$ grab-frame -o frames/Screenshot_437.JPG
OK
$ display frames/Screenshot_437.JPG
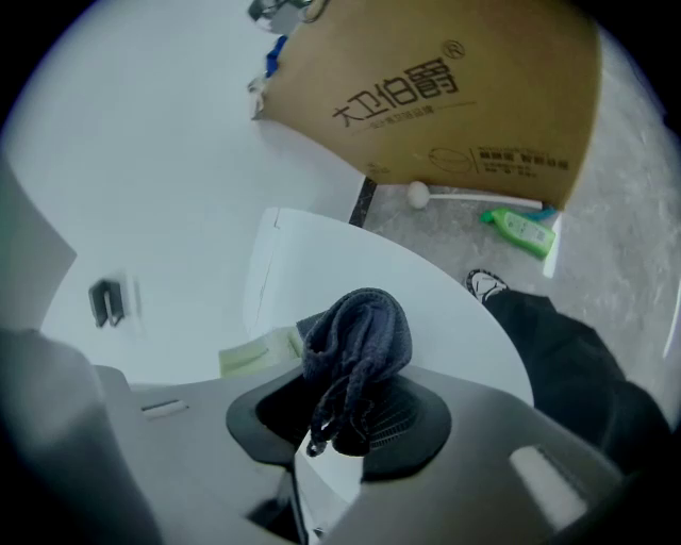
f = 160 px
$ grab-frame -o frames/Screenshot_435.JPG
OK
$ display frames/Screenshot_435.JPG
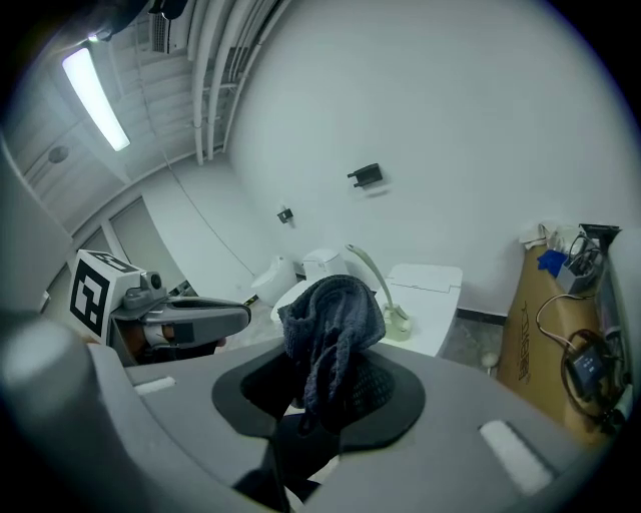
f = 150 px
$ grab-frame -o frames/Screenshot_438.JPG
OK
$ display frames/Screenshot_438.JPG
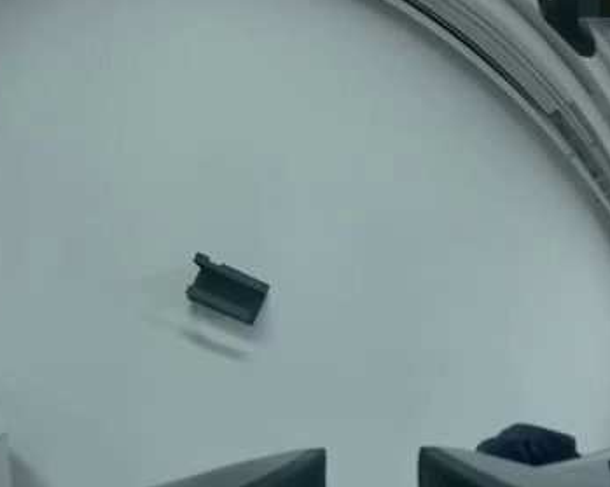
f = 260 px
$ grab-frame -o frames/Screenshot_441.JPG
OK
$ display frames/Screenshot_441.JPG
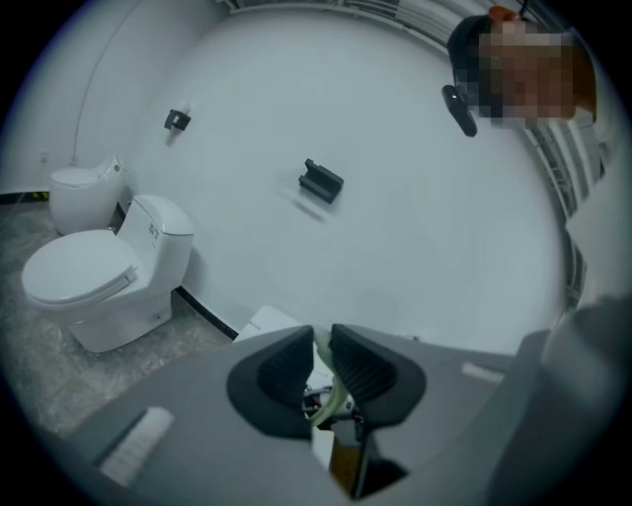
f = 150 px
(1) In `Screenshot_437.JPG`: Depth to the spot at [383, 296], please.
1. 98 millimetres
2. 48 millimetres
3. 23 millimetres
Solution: 1
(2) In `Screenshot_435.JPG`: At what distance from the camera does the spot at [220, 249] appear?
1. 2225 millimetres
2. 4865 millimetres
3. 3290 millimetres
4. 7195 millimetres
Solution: 1
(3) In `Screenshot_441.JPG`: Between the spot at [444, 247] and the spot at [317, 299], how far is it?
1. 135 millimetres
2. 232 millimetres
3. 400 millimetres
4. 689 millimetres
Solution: 4
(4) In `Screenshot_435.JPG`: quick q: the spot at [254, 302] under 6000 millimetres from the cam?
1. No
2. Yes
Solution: 2
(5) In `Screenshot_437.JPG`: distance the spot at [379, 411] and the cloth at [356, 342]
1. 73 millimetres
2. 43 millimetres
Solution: 2
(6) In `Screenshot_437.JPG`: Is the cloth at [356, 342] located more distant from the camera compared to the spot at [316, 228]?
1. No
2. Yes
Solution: 1
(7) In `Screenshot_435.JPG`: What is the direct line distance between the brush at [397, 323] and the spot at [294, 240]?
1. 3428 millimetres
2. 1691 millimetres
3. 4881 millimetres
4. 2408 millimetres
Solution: 2
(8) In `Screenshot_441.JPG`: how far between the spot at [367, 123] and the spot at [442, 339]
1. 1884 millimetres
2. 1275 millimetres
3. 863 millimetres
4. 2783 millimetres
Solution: 2
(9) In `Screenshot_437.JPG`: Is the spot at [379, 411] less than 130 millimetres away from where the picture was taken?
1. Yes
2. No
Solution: 1
